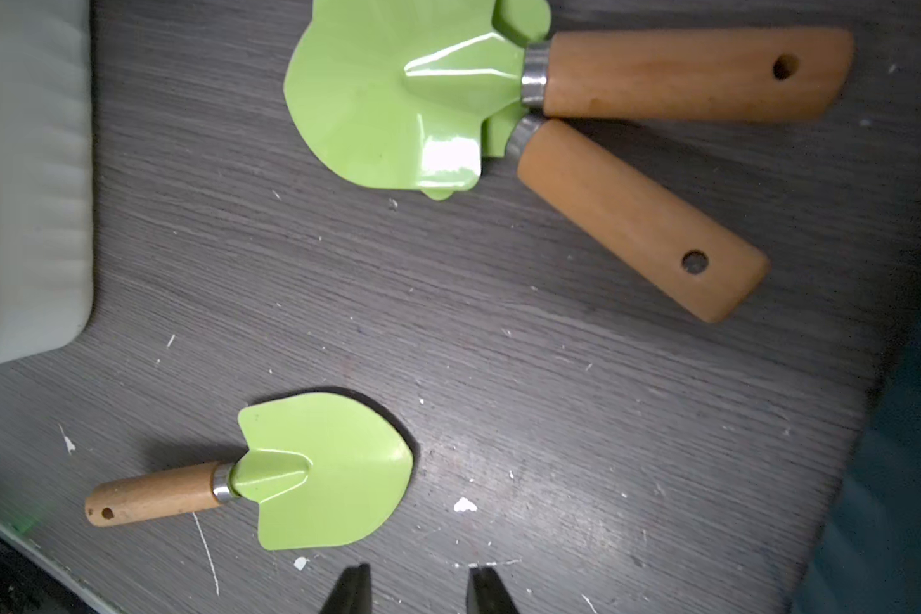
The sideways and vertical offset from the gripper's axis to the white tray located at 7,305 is 0.206 m left and 0.011 m up.
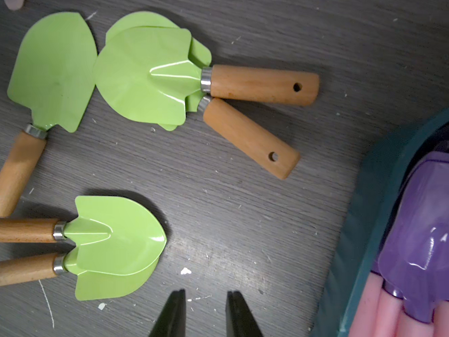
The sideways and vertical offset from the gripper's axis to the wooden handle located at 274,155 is 0.044 m right and 0.025 m up.
